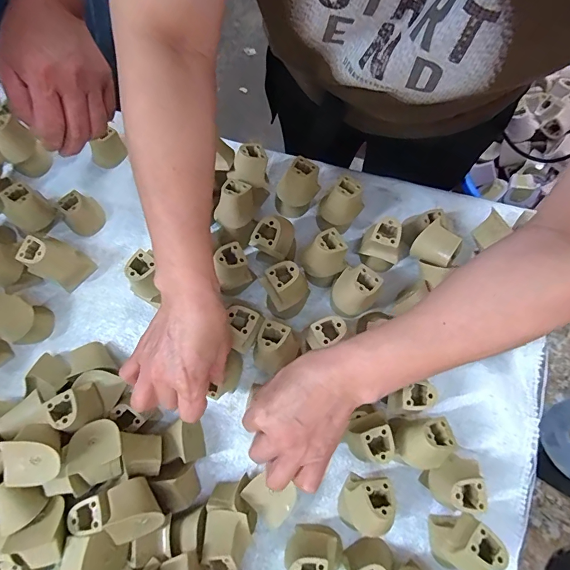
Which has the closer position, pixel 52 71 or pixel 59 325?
pixel 52 71

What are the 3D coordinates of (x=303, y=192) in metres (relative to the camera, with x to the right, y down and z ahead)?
(0.021, -0.105, 0.446)

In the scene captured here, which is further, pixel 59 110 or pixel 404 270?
pixel 404 270

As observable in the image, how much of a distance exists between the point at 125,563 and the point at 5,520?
0.356ft

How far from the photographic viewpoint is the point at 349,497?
1.222 ft

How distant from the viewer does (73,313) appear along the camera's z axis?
46.1 centimetres

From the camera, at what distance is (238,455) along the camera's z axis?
0.420 metres

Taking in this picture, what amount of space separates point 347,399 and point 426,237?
0.662 ft

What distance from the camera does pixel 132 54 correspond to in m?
0.258

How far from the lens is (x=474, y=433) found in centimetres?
41.8

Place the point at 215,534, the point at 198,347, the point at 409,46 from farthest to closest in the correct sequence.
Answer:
the point at 215,534, the point at 198,347, the point at 409,46

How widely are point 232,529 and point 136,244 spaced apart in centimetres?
32.4

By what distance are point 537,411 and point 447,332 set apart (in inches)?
9.13

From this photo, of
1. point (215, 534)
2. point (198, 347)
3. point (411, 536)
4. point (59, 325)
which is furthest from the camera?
point (59, 325)

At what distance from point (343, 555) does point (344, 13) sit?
45.7cm

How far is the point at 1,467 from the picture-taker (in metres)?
0.342

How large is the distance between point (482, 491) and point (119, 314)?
40.3cm

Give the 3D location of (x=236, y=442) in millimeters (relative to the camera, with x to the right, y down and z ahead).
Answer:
(-51, 165, 424)

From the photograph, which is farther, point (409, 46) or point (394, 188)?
point (394, 188)

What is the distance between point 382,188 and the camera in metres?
0.497

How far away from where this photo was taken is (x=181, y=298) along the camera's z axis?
0.319 m

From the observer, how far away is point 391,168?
0.661 metres

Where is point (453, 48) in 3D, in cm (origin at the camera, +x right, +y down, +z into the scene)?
(10.2, -14.4, 23.8)
